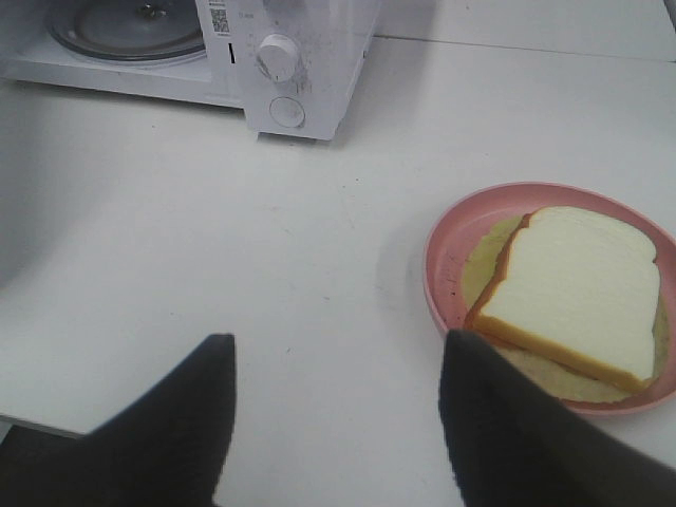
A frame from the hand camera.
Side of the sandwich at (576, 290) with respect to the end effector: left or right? I'd say right.
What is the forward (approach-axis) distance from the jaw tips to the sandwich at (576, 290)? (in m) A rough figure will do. 0.23 m forward.
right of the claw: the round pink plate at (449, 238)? Yes.
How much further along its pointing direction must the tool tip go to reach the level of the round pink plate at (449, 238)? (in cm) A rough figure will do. About 32 cm along the axis.
